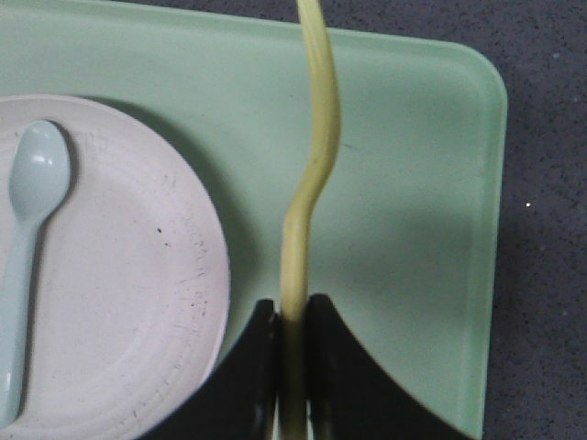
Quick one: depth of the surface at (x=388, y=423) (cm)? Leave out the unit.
6.3

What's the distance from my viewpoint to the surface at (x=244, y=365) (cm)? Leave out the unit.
8.1

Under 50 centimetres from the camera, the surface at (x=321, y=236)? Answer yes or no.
Yes

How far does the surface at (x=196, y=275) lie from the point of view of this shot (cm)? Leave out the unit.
23.5

